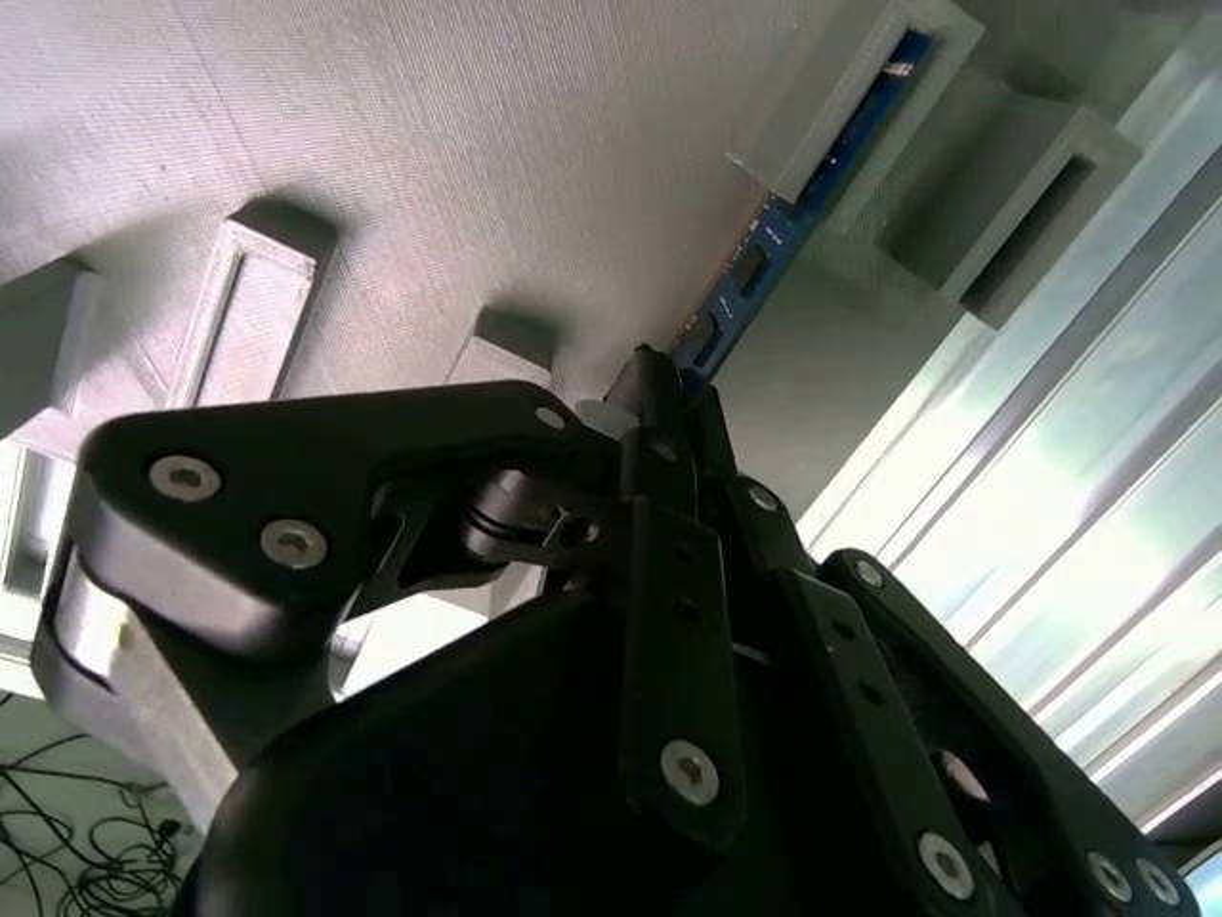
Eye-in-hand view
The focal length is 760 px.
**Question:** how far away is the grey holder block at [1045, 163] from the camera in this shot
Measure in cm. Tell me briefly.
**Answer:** The grey holder block at [1045, 163] sits about 12.2 centimetres away.

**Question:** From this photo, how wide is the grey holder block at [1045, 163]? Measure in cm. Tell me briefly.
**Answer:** roughly 2.4 centimetres

